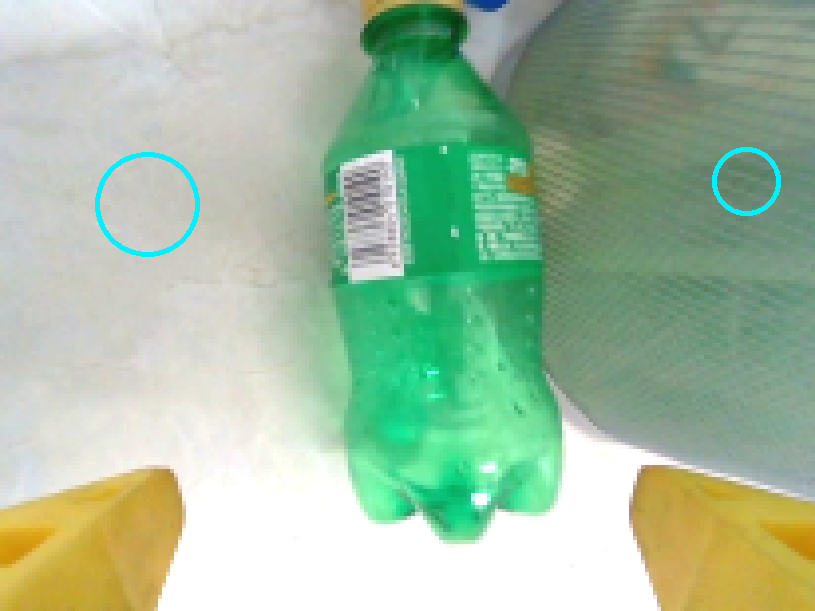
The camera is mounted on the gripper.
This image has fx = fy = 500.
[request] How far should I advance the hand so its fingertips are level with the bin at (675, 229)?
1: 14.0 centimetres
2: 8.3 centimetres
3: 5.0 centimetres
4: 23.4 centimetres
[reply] 3: 5.0 centimetres
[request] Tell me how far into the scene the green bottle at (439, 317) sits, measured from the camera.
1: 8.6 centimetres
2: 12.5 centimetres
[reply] 2: 12.5 centimetres
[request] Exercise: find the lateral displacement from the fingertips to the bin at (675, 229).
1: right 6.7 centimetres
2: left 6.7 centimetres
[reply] 1: right 6.7 centimetres
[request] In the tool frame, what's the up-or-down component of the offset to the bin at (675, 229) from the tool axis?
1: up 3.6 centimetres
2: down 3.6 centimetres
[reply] 1: up 3.6 centimetres
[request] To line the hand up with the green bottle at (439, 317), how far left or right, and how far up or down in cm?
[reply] Right 0.9 centimetres, up 1.5 centimetres.
